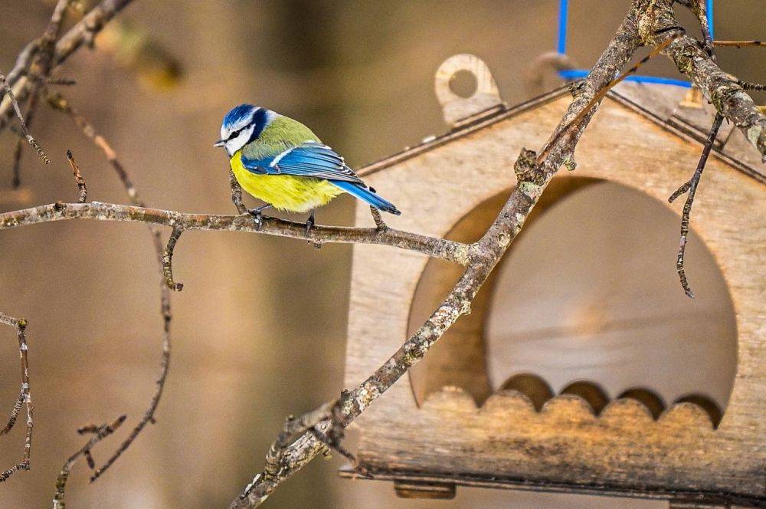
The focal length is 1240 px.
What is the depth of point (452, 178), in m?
0.73
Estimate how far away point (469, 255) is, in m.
0.61
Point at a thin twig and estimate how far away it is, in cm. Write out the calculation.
Position in the image: (691, 201)
Opposite edges: (683, 290), (717, 113)
Apparent size = √((717 - 683)² + (290 - 113)²) = 180 px
Physical size ≈ 8.8 cm
Distance from the camera = focal length × physical size / apparent size = 1240 × 8.8 / 180 = 60.6 cm
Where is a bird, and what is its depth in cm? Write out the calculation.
Position in the image: (288, 165)
Opposite edges: (220, 126), (398, 214)
Apparent size = √((398 - 220)² + (214 - 126)²) = 199 px
Physical size ≈ 10.6 cm
Distance from the camera = focal length × physical size / apparent size = 1240 × 10.6 / 199 = 66.1 cm
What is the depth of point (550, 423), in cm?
72.7
